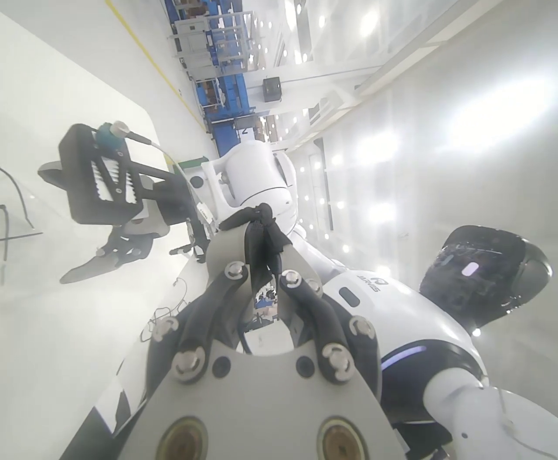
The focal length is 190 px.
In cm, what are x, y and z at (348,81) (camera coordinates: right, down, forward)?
(210.0, -383.0, 507.5)

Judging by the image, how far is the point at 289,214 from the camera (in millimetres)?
274

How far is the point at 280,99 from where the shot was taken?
203.32 inches

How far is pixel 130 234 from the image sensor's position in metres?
0.222

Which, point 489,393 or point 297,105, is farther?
point 297,105

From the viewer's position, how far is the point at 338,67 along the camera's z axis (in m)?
4.864

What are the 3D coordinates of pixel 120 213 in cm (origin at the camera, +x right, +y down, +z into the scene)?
(-10.8, -1.1, 14.2)

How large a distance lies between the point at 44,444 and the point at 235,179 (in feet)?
1.305

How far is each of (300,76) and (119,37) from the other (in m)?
4.359

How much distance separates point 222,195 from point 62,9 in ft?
7.122

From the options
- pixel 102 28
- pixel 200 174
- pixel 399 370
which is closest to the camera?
pixel 200 174

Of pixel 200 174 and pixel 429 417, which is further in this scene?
pixel 429 417

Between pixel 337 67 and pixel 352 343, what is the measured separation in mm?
6517

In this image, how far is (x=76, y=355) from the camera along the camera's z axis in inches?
11.63

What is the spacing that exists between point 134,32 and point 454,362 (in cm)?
357.4

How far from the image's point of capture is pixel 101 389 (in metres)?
0.321

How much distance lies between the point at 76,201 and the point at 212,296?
12.0 centimetres

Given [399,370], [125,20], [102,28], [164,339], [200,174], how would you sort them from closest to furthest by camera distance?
1. [164,339]
2. [200,174]
3. [399,370]
4. [102,28]
5. [125,20]

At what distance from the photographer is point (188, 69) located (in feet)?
13.457

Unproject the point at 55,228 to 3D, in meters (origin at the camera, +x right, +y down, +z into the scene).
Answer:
(-0.337, 0.000, 0.308)

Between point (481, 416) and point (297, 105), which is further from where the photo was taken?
point (297, 105)

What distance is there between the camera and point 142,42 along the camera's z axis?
234.2 centimetres

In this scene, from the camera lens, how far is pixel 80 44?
4.506ft
